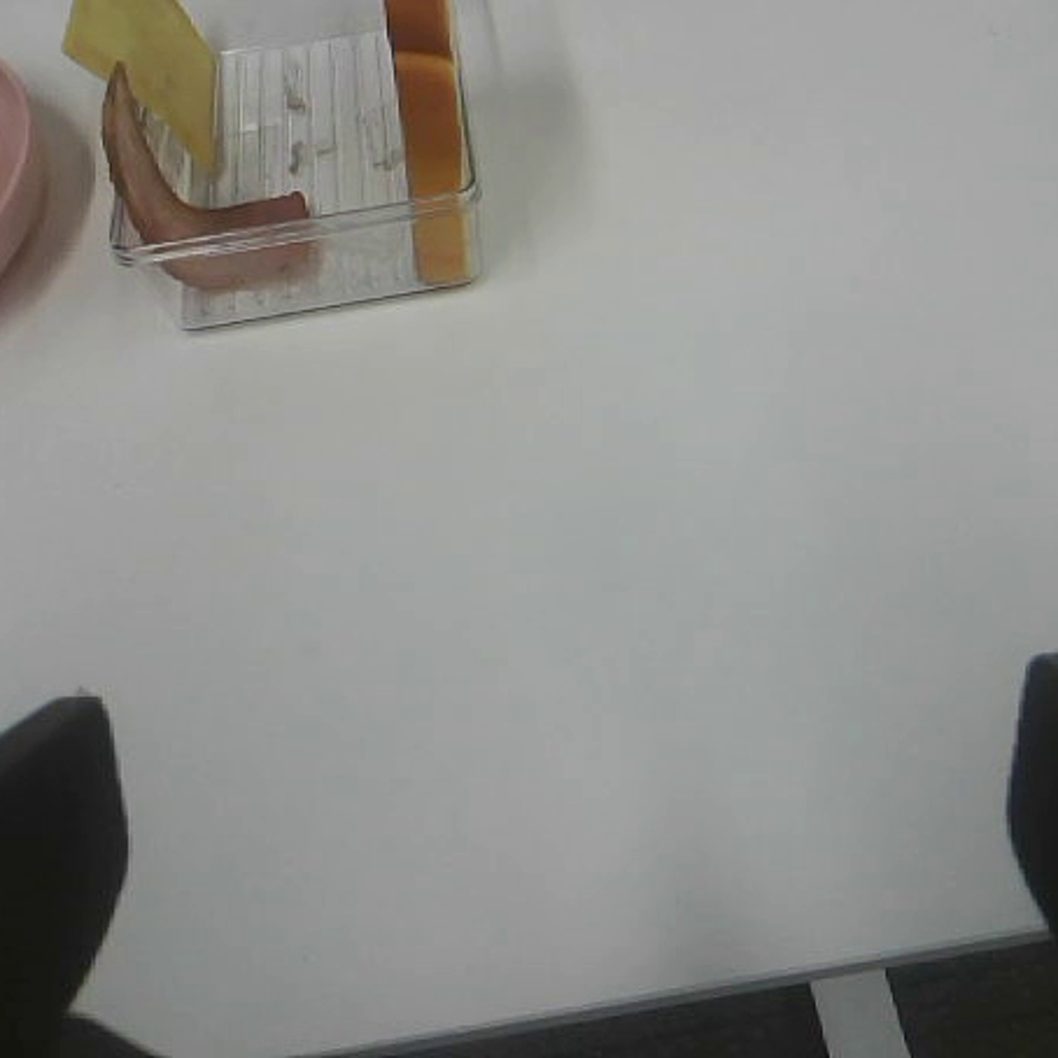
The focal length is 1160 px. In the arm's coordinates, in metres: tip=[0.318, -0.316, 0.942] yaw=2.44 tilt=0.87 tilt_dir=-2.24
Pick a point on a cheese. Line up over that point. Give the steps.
Cheese: at (129, 19)
Going straight down, the gripper lands at: (562, 968)
Error right in the image ~ -0.165 m
Error up in the image ~ 0.347 m
Image right, in the arm's axes = (cos(yaw), sin(yaw)) = (cos(2.44), sin(2.44)) = (-0.764, 0.645)
Image up, in the arm's axes = (-sin(yaw), cos(yaw)) = (-0.645, -0.764)
Move = error right * image right + error up * image up = -0.165 * (-0.764, 0.645) + 0.347 * (-0.645, -0.764) = (-0.098, -0.372) m
New position = tip + move = (0.318, -0.316) + (-0.098, -0.372) = (0.220, -0.688) m
Length of the move = sqrt((-0.098)**2 + (-0.372)**2) = 0.385 m
Lined up to begin with (within 0.02 m)? 0.385 >= 0.02, so no
